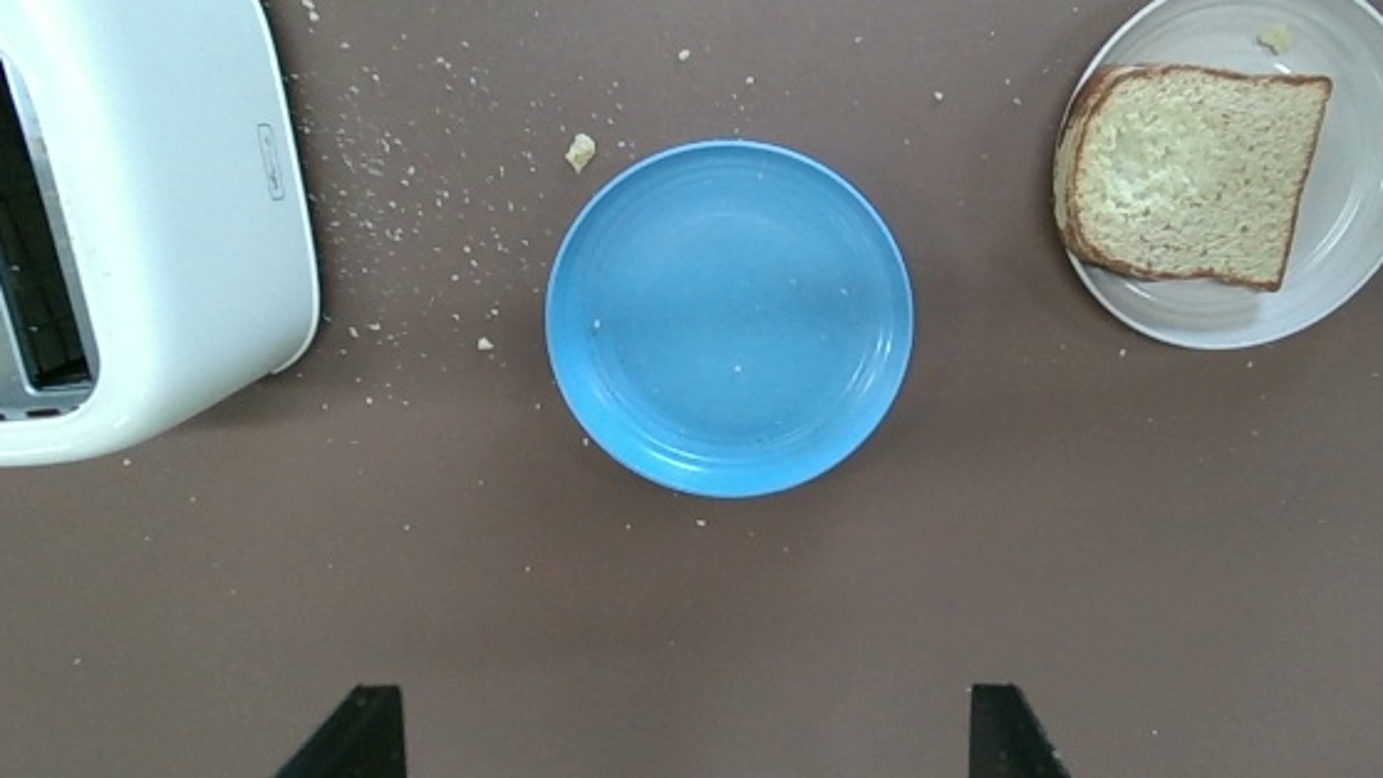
By true physical size, the smaller of the slice and the blue plate seen at (729, 305) is the slice.
Horizontal move in the image needed to bring the slice to the blue plate seen at (729, 305): left.
The toaster, as compared with the slice, is found further to the left in the image.
The answer for where the blue plate seen at (729, 305) is vertically in the image relative to the slice is down.
